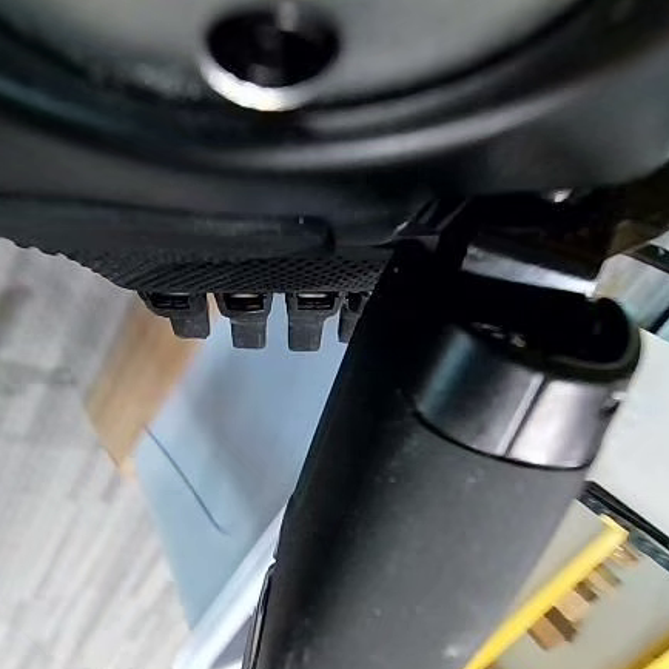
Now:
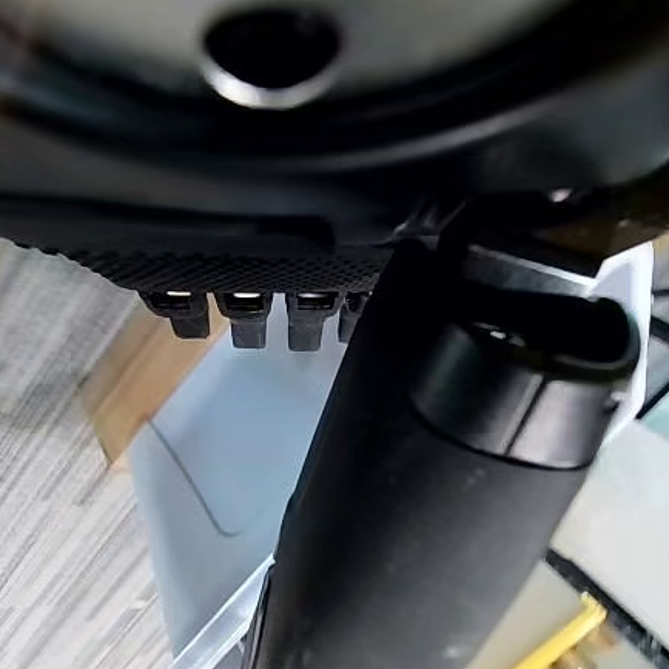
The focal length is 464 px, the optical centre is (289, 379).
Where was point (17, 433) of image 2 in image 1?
[32, 447]
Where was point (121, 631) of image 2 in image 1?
[163, 601]
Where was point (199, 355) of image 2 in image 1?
[178, 361]
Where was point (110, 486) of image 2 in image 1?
[127, 479]
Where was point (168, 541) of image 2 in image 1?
[171, 536]
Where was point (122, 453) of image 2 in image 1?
[125, 458]
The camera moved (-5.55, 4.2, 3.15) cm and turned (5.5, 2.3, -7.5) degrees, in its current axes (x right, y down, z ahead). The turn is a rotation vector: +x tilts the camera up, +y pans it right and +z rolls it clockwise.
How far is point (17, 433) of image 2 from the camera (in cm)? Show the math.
In image 1: (32, 447)
Lens distortion: small
Without the rotation = (32, 447) rotated by (-5.5, -2.3, 7.5) degrees = (-7, 458)
Parallax in y = 458 - 433 = 25 px
Pixels from centre = 458 - 379 = 79 px
Depth = (focal length * move down - pixels from centre * move ahead) / parallax = (464 * 4.2 - 79 * 3.15) / 25 = (1948.8 - 248.85) / 25 = 1699.95 / 25 = 68.0 cm
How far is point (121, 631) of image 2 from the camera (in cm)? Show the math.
In image 1: (163, 601)
Lens distortion: small
Without the rotation = (163, 601) rotated by (-5.5, -2.3, 7.5) degrees = (103, 641)
Parallax in x = 103 - 121 = -18 px
Pixels from centre = 103 - 289 = -186 px
Depth = (focal length * move right - pixels from centre * move ahead) / parallax = (464 * (-5.55) - (-186) * 3.15) / (-18) = (-2575.2 - (-585.9)) / (-18) = -1989.3 / (-18) = 110.5 cm
